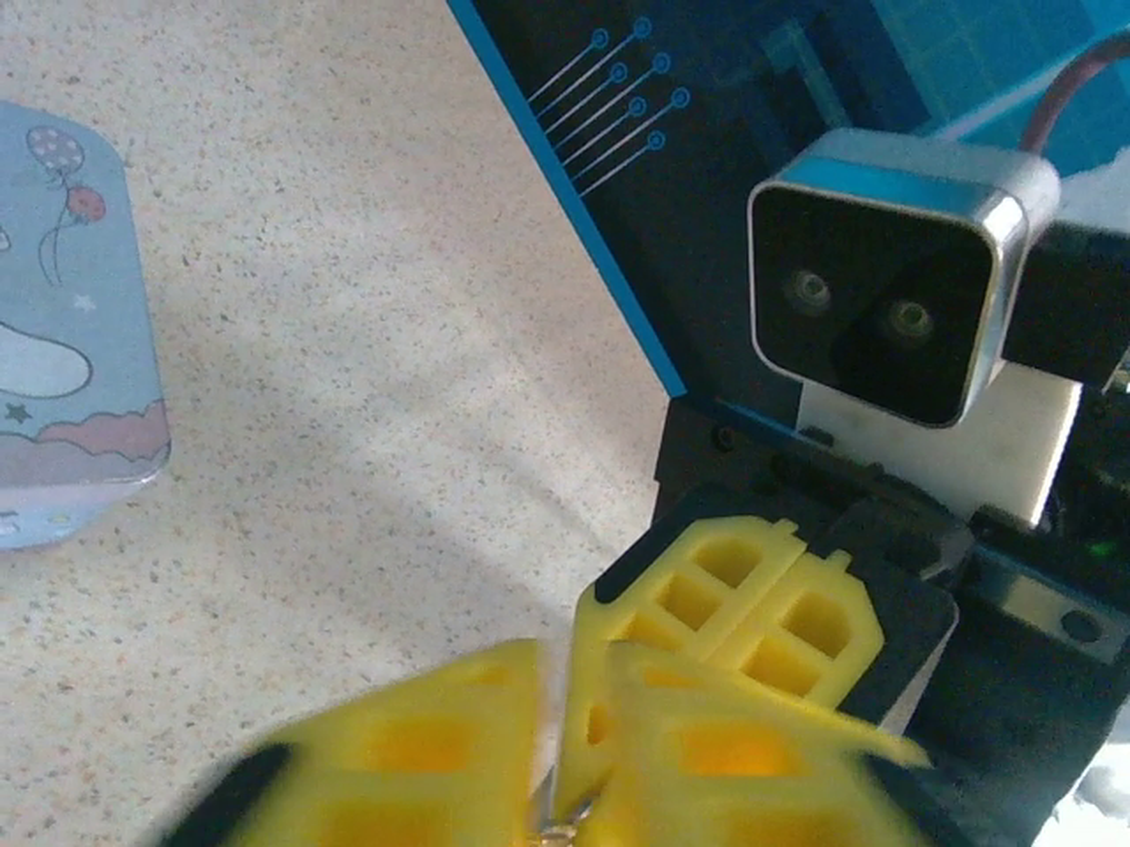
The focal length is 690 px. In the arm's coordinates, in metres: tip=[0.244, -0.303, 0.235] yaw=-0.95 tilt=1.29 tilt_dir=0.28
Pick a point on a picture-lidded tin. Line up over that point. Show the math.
Picture-lidded tin: at (83, 431)
Spot straight below the gripper: (33, 826)
Gap right in the image: about -0.050 m (measured parallel to the ground, though from here the point appears right of the landing spot)
Gap up in the image: about 0.087 m
Image right, in the arm's axes = (cos(yaw), sin(yaw)) = (cos(-0.95), sin(-0.95)) = (0.582, -0.813)
Image up, in the arm's axes = (-sin(yaw), cos(yaw)) = (0.813, 0.582)
Move = gap right * image right + gap up * image up = -0.050 * (0.582, -0.813) + 0.087 * (0.813, 0.582) = (0.042, 0.091) m
Target = tip + move = (0.244, -0.303) + (0.042, 0.091) = (0.286, -0.212) m
Length of the move = sqrt(0.042^2 + 0.091^2) = 0.100 m
Lined up before moving (within 0.02 m)? 0.100 >= 0.02, so no
